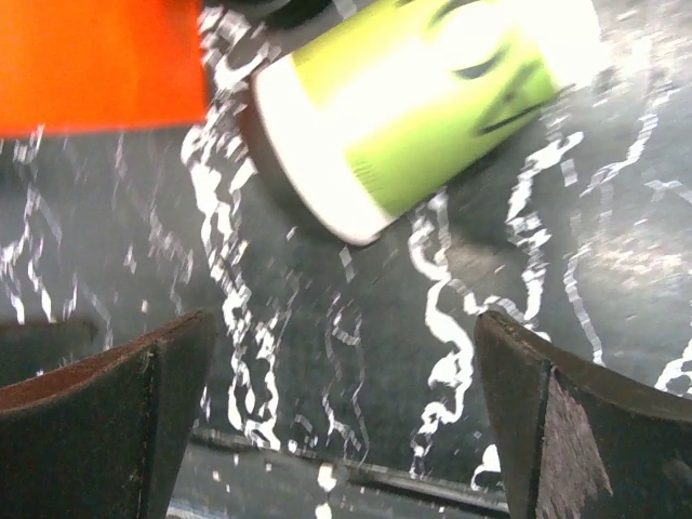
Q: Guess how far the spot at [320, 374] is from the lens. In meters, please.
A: 0.298 m
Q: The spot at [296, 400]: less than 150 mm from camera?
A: no
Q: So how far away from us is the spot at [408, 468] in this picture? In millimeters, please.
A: 295 mm
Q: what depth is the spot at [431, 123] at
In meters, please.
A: 0.161 m
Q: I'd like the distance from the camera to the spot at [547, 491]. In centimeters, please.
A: 9.1 cm
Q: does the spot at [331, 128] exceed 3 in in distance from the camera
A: yes
